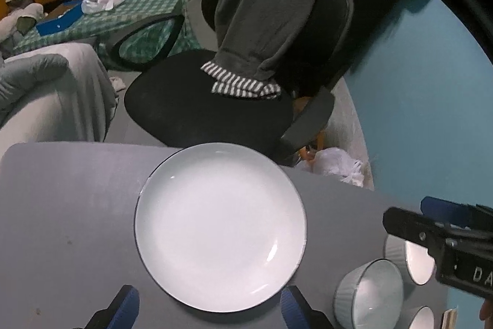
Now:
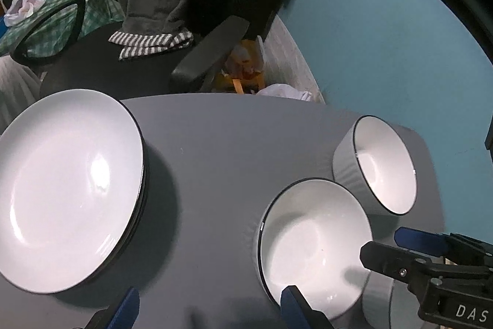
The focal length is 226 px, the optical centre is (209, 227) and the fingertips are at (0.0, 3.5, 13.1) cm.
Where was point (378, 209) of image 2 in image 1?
[408, 279]
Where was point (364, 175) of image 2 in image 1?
[405, 253]
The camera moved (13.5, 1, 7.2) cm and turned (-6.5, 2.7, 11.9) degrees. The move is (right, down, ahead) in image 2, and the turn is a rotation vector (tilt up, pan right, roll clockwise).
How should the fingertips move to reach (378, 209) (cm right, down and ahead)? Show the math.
In image 1: (408, 279)
Lens distortion: too large to triangulate
Depth by eye ≈ 18.7 cm
Right of the camera ≈ 17.5 cm
Down from the camera ≈ -1.8 cm
Offset = (right, down, depth) − fingertips = (17.5, -1.8, 18.7) − (0.0, 3.5, 13.1) = (17.5, -5.3, 5.6) cm
Between the fingers? no
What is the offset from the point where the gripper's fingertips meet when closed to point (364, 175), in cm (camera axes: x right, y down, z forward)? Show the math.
In image 1: (405, 253)
Lens distortion: too large to triangulate
Depth by eye ≈ 17.3 cm
Right of the camera ≈ 14.6 cm
Down from the camera ≈ -4.9 cm
Offset = (right, down, depth) − fingertips = (14.6, -4.9, 17.3) − (0.0, 3.5, 13.1) = (14.6, -8.4, 4.2) cm
Between the fingers? no
